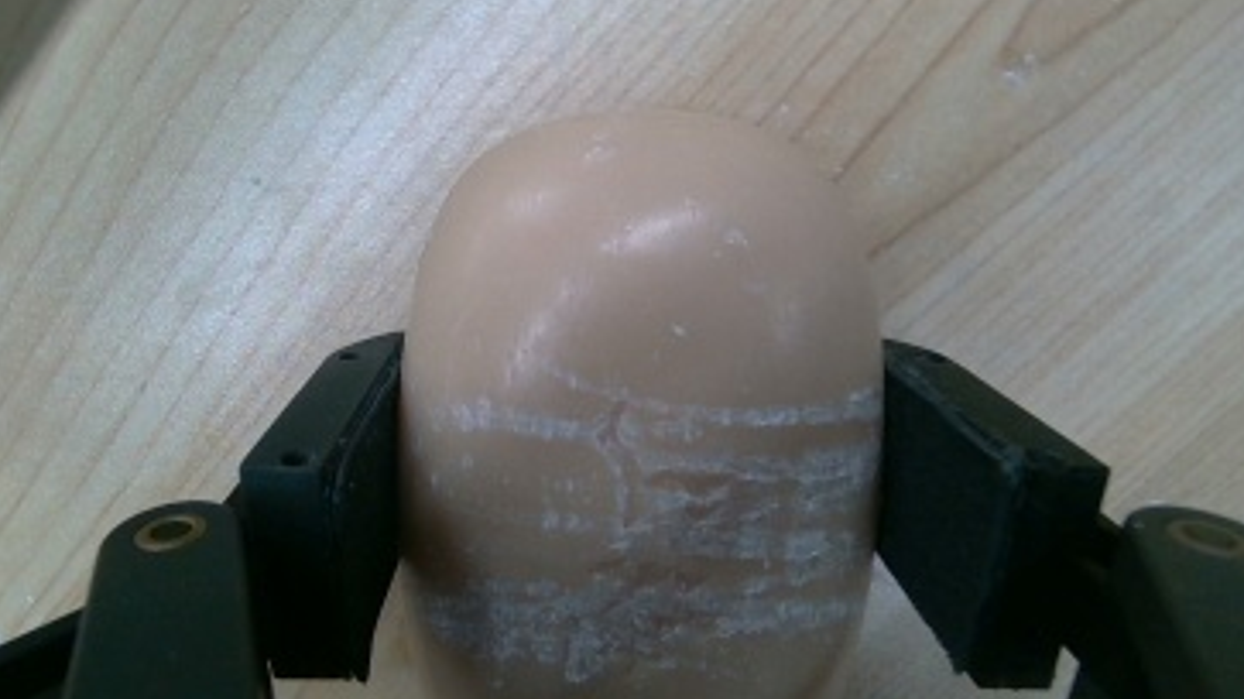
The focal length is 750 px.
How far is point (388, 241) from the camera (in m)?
0.099
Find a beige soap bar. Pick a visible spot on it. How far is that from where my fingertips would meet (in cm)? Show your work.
Where the fingertips would meet: at (621, 390), depth ≈ 11.2 cm
Beige soap bar: at (642, 368), depth ≈ 6.7 cm
Ahead = object depth − fingertip depth = 6.7 − 11.2 = -4.5 cm
Right of the fingertips ≈ -0.2 cm
Down from the fingertips ≈ -0.3 cm
Total distance = √(ahead² + right² + down²) = √((-4.5)² + (-0.2)² + (-0.3)²) = 4.5 cm
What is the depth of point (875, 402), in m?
0.076
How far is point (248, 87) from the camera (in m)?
0.096
